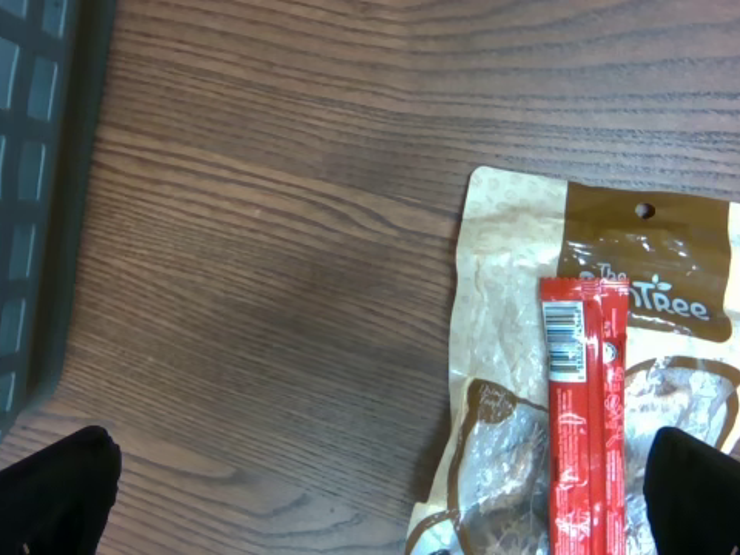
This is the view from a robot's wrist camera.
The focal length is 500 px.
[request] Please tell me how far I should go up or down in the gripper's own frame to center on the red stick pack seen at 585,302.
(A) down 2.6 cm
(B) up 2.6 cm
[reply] (A) down 2.6 cm
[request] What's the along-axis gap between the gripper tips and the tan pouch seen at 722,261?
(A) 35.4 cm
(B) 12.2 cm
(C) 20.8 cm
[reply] (B) 12.2 cm
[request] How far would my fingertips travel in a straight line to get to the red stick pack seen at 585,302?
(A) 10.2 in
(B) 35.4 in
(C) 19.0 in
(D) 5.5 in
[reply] (D) 5.5 in
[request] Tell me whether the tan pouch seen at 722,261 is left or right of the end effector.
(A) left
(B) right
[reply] (B) right
